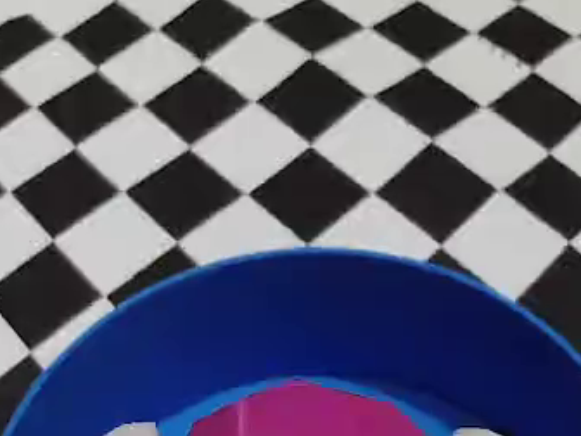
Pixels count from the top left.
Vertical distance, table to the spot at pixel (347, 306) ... 24mm.
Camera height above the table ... 164mm.
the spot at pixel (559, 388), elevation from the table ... 31mm.
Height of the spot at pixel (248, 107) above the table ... 0mm.
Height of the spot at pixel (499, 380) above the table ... 19mm.
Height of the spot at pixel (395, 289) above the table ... 32mm.
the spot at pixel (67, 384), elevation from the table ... 34mm.
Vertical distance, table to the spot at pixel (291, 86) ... 0mm.
